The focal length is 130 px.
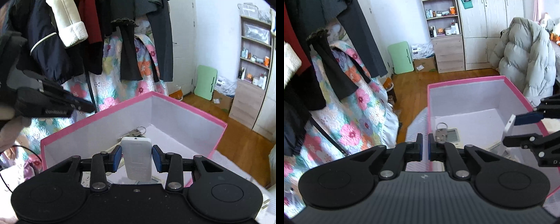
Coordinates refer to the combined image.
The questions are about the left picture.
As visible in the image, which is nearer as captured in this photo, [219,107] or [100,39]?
[100,39]

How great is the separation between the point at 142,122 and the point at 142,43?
0.830 m

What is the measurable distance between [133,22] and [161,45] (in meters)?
0.263

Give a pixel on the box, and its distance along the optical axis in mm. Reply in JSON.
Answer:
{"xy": [189, 107], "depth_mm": 256}

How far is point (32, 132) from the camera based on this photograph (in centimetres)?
63.2

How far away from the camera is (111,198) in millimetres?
49

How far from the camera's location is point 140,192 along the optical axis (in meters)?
0.053

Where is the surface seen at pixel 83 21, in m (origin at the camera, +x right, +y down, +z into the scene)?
(-0.257, -0.480, 0.450)

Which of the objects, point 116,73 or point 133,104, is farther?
point 116,73

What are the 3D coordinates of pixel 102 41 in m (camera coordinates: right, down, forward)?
(-0.167, -0.395, 0.543)

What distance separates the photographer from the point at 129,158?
142 mm

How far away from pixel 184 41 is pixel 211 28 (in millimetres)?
609

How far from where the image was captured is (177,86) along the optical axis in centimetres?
158.4

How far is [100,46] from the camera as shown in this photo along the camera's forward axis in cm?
55.7

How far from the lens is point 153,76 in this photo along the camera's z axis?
42.78 inches

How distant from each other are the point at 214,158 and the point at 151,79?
925 millimetres

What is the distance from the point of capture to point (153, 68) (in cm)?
104.0

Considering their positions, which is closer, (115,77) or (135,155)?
(135,155)
